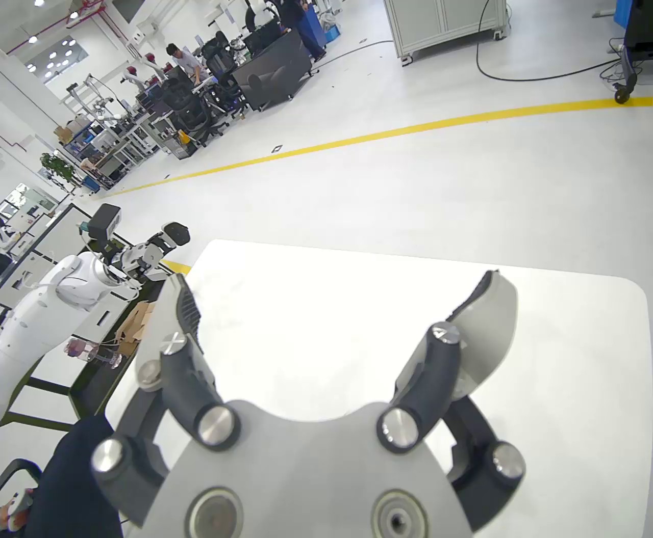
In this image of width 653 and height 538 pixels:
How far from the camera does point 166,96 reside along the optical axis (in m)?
2.88

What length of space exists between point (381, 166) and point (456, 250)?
0.86 meters

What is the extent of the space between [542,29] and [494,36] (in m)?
0.41

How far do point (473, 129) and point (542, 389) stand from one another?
1717mm

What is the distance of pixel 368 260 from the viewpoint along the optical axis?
20.09 inches

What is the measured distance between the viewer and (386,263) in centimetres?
48.5

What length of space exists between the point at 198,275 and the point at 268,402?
1.604ft

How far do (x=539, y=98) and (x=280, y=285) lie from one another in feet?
6.59

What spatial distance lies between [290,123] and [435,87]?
160.4 cm

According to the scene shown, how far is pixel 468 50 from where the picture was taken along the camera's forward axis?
7.182 feet

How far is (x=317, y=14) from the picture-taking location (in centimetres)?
395.1

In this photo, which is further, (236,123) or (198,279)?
(236,123)

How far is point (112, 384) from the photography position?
83.9 cm

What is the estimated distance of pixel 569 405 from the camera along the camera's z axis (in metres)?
0.26

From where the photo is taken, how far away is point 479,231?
1083 mm

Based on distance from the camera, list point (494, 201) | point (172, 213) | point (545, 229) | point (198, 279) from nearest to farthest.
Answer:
point (198, 279) → point (545, 229) → point (494, 201) → point (172, 213)

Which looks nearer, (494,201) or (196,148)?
(494,201)

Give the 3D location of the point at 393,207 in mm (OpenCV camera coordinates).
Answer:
(431, -293, 1407)

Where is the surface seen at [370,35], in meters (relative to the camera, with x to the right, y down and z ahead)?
(0.818, -3.510, 3.631)

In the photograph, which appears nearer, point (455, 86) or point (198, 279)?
point (198, 279)

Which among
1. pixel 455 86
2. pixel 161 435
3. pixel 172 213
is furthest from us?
pixel 172 213

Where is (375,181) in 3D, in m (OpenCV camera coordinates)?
(0.378, -0.508, 1.609)

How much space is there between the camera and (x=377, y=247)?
129.7 cm
